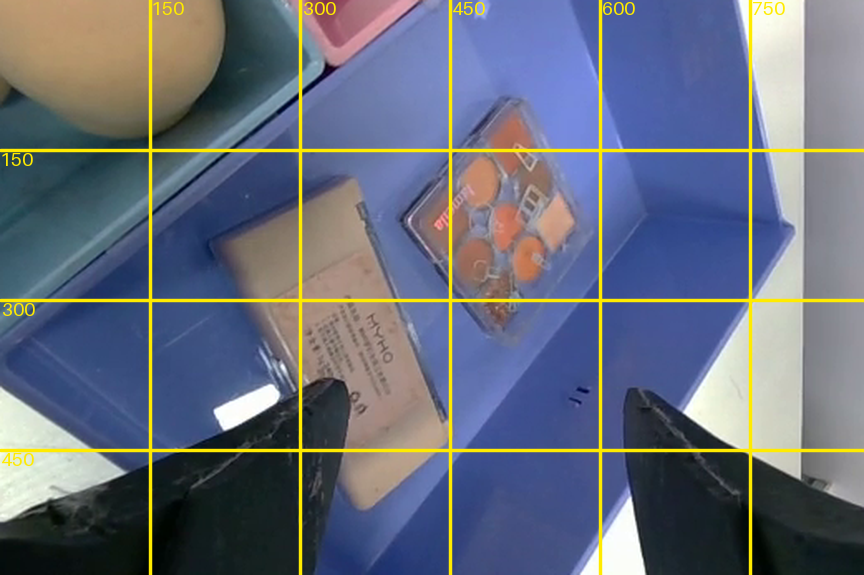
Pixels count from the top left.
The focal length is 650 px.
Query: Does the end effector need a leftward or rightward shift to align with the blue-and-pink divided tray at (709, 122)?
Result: right
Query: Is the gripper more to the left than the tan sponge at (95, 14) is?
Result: no
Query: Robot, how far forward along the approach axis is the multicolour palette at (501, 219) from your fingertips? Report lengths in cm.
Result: about 11 cm
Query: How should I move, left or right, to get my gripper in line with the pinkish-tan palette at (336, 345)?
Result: left
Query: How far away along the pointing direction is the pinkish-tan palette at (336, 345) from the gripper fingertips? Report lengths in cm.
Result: about 4 cm
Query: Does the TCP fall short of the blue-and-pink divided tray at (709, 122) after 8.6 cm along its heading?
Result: yes
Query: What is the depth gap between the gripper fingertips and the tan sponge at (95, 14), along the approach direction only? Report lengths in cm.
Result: about 2 cm
